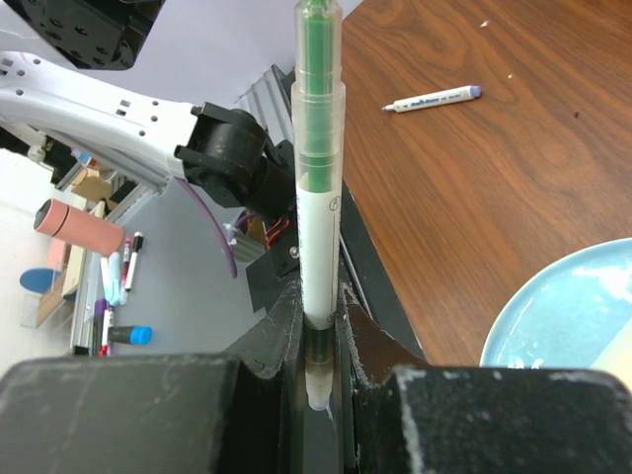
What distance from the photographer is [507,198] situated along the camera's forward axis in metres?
0.325

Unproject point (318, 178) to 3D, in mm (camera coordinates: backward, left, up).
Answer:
(-87, 1, 14)

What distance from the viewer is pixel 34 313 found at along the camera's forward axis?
6.961 ft

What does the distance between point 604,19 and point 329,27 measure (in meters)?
0.390

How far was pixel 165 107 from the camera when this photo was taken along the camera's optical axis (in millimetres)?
374

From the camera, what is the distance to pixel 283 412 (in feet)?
0.232

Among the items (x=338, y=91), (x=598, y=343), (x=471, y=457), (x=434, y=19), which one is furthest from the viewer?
(x=434, y=19)

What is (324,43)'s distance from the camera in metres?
0.069

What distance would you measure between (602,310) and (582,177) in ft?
0.349

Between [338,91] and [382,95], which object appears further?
[382,95]

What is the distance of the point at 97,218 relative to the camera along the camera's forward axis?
73.1 cm

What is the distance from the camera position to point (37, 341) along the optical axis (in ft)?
6.812

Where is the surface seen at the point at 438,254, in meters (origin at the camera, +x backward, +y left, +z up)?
(-0.344, -0.102, -0.010)

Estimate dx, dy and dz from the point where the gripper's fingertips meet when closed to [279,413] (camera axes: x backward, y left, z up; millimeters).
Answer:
(84, 6, -11)

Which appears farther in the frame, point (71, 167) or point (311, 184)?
point (71, 167)

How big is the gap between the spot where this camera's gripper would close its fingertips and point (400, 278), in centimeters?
22.1

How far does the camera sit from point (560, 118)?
1.057 ft

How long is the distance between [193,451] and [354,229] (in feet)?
1.272

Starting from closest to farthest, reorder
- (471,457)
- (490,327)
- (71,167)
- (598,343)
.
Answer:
(471,457) < (598,343) < (490,327) < (71,167)

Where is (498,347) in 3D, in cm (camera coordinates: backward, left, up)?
(-27.6, -12.4, -7.4)

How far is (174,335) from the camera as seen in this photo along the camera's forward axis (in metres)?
0.532

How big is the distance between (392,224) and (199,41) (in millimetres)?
443

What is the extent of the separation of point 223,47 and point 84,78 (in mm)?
301

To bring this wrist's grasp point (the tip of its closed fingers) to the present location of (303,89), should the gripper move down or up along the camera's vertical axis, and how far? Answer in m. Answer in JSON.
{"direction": "up", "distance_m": 0.047}

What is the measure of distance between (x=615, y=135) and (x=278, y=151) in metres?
0.368

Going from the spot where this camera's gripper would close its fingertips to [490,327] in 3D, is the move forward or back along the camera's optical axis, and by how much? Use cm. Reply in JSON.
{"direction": "forward", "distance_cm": 14.5}

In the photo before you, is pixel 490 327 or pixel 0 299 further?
pixel 0 299
